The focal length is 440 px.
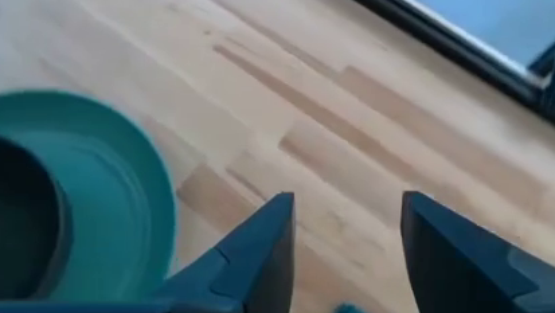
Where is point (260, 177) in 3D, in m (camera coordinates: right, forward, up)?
(-0.015, 0.404, -0.019)

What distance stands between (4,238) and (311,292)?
0.24 meters

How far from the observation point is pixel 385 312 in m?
0.37

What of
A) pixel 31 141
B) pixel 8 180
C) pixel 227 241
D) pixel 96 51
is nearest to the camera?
pixel 227 241

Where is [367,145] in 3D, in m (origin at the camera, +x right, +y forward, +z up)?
(0.087, 0.414, 0.010)

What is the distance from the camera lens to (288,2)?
46.5 centimetres

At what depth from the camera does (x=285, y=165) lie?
16.03 inches

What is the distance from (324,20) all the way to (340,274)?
0.26 m

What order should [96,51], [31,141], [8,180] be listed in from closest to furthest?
[8,180] < [31,141] < [96,51]

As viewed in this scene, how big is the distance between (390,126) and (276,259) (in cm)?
36.5

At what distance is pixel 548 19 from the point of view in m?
1.52

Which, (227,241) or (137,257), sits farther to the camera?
(137,257)

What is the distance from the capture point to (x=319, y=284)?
1.228 ft

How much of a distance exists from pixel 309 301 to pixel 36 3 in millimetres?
401

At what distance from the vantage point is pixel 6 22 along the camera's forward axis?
45.1 centimetres

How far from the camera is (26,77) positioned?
0.43 metres

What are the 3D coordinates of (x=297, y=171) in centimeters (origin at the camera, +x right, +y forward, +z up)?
(2.0, 40.6, -1.3)

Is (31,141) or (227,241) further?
(31,141)

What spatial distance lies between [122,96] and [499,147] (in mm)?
369

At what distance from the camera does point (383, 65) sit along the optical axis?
1.449 ft

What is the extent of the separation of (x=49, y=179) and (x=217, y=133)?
14.8cm

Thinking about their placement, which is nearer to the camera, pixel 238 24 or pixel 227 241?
pixel 227 241

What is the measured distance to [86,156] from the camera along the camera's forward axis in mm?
402
